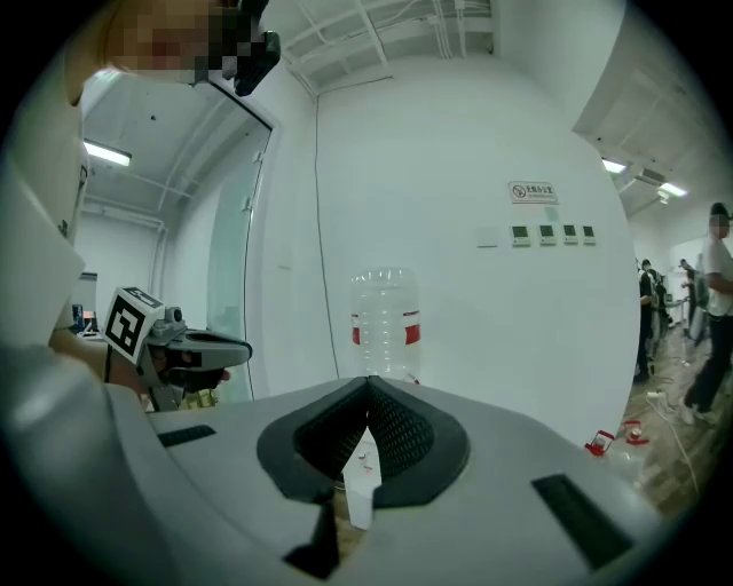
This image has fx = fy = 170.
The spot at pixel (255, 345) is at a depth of 0.720 m.
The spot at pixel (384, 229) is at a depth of 0.786 m.
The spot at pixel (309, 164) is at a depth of 0.978 m.
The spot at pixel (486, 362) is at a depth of 0.608 m.
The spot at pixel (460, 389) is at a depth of 0.635 m.
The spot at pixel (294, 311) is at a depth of 0.942 m.
